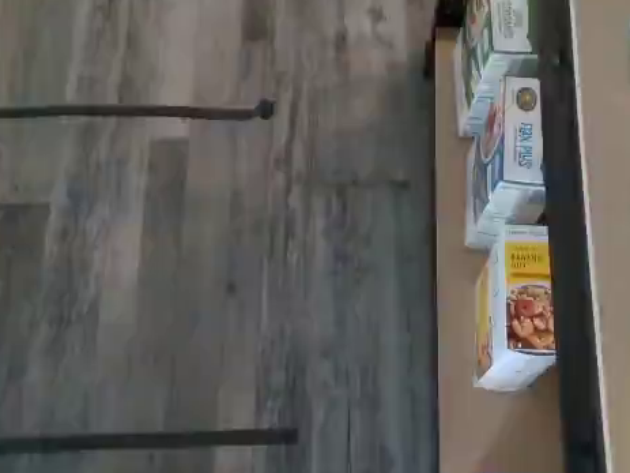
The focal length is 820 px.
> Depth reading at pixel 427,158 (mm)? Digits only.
1123
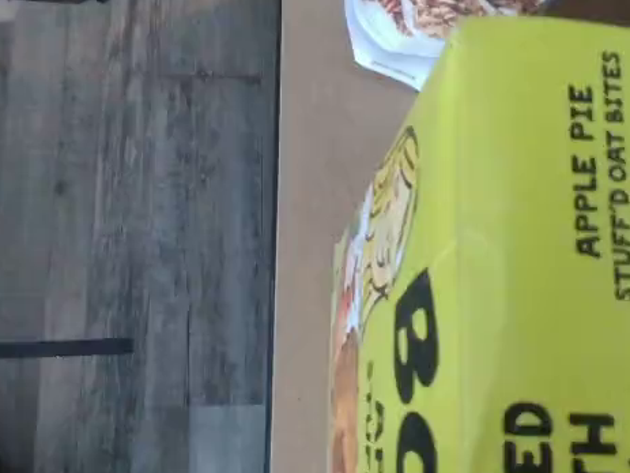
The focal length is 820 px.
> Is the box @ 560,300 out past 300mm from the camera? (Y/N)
N
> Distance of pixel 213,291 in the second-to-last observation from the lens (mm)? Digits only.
1073
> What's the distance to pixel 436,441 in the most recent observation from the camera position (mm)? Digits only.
123
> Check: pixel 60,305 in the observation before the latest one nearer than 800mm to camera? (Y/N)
N
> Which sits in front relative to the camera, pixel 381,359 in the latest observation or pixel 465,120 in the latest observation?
pixel 465,120 in the latest observation
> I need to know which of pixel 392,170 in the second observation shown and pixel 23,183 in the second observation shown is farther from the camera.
pixel 23,183 in the second observation shown
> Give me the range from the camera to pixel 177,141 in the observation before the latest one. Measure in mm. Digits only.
1148
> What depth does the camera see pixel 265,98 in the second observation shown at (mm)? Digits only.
1073
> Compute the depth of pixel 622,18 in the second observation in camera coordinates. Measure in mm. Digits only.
321
